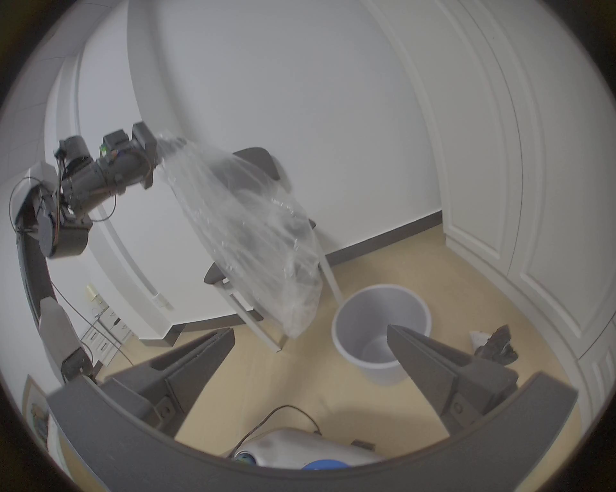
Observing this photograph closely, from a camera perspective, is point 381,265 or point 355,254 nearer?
point 381,265

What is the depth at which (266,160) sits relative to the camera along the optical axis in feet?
2.31

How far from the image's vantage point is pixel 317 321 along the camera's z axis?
2.314 ft

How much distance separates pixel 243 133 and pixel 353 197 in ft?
2.13

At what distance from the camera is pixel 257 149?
688 millimetres

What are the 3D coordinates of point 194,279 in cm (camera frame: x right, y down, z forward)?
(-58.7, 17.0, 74.3)

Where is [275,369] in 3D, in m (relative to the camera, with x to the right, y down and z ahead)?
(-0.131, 0.494, 0.564)

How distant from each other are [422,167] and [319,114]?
61.1 centimetres

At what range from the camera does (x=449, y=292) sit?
519 mm

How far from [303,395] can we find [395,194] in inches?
39.38

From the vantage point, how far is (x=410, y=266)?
0.74m

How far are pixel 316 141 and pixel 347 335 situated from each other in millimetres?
808

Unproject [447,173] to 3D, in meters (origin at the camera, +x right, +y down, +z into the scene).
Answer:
(0.559, -0.295, 0.508)

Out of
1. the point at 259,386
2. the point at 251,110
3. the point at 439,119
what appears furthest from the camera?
the point at 251,110

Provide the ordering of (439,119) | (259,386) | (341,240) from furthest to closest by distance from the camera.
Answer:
1. (341,240)
2. (259,386)
3. (439,119)

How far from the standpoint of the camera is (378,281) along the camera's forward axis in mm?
762

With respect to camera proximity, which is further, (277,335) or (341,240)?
(341,240)

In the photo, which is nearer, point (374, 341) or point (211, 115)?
point (374, 341)

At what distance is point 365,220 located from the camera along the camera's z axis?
89.0 centimetres

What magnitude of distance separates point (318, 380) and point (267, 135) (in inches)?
41.18

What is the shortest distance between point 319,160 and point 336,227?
1.194 ft

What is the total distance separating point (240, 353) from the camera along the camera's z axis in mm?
696

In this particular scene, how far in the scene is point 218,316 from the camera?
858 millimetres
